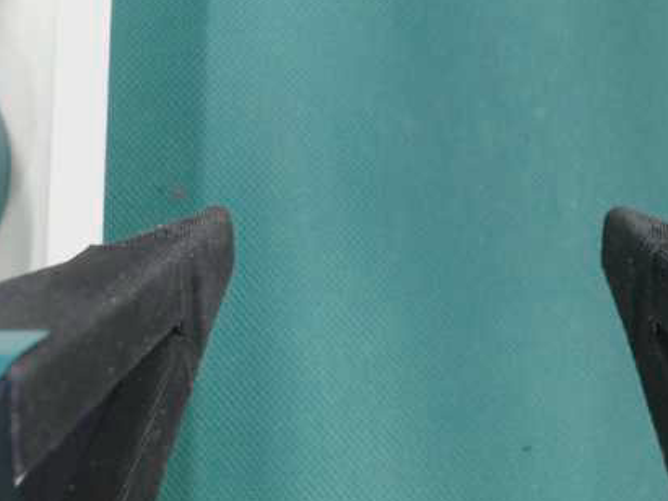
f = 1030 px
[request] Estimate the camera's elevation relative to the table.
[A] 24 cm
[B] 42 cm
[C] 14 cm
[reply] [A] 24 cm
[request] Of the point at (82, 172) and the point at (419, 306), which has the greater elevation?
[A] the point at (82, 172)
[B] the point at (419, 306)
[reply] [A] the point at (82, 172)
